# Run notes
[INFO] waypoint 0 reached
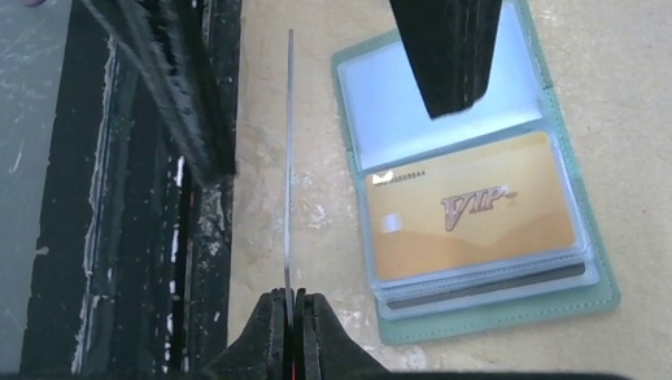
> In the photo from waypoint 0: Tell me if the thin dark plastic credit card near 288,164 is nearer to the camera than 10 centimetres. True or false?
false
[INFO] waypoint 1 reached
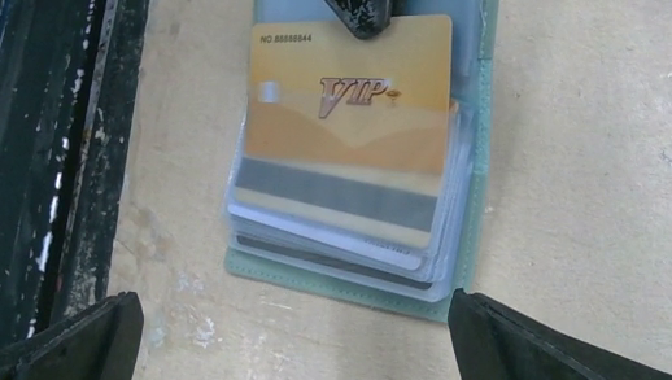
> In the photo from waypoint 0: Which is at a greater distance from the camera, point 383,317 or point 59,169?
point 59,169
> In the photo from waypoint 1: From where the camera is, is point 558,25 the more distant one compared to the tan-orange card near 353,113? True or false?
true
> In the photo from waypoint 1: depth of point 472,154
roughly 21.2 centimetres
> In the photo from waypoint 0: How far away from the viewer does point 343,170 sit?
roughly 30.4 centimetres
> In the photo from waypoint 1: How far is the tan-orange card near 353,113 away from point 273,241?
roughly 6.6 centimetres
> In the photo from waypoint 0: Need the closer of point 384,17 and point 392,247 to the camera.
point 392,247
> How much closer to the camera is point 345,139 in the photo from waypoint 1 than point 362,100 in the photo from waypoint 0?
8.4 centimetres
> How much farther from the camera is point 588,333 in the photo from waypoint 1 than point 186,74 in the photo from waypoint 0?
11.9 centimetres
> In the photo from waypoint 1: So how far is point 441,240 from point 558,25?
roughly 11.4 centimetres
